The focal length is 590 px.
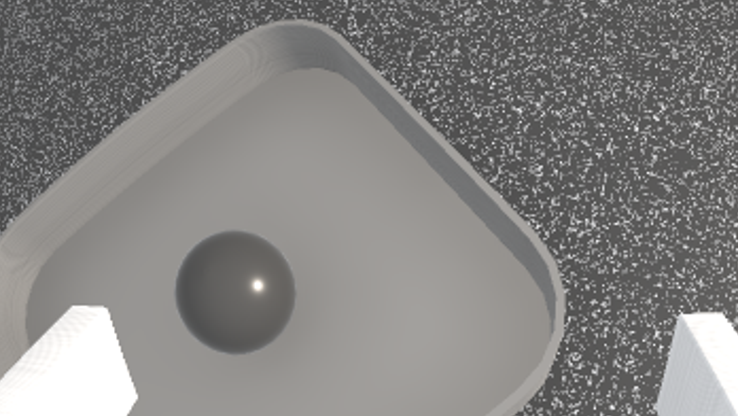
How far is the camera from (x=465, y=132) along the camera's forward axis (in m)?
0.234

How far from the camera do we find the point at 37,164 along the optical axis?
0.948 feet

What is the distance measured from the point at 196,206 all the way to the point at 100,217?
5.3cm

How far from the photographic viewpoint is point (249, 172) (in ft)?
0.807

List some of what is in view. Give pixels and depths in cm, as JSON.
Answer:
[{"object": "tray", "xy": [357, 347], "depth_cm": 20.3}, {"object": "ball", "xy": [236, 291], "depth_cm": 17.9}]

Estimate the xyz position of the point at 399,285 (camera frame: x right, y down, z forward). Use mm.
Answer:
(11, 28, 209)

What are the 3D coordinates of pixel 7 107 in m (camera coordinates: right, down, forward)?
(-0.227, -0.063, 0.319)

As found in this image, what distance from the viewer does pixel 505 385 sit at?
18.5 cm

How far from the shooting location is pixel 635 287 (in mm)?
191

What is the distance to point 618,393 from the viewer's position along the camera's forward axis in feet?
0.582

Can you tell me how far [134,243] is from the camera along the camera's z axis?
246 millimetres

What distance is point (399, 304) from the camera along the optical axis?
0.677 feet
